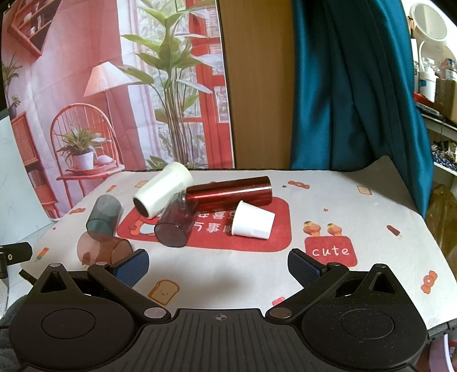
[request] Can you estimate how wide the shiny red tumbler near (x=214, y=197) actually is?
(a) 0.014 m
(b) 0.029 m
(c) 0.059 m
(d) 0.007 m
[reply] c
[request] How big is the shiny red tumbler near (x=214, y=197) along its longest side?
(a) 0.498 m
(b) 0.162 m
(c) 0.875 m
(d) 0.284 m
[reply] b
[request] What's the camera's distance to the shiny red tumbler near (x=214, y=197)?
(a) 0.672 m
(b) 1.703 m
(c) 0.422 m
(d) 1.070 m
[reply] c
